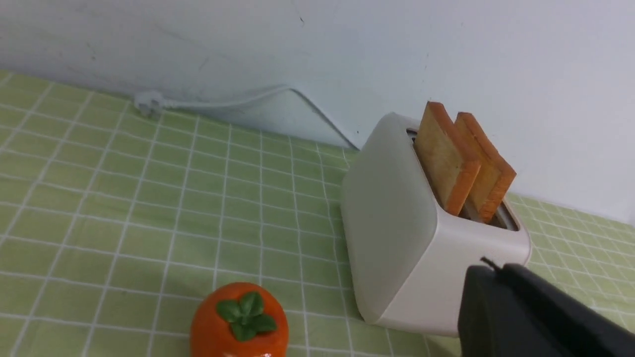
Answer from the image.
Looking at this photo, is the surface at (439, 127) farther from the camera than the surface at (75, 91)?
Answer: no
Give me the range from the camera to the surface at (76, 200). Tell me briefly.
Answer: About 47.9 centimetres from the camera.
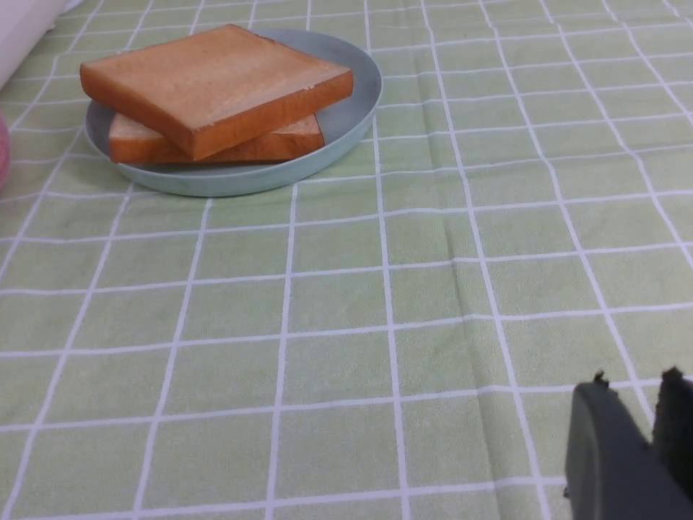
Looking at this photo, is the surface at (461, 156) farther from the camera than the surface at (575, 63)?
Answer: no
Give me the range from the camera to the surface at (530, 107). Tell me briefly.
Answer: About 41.3 centimetres from the camera.
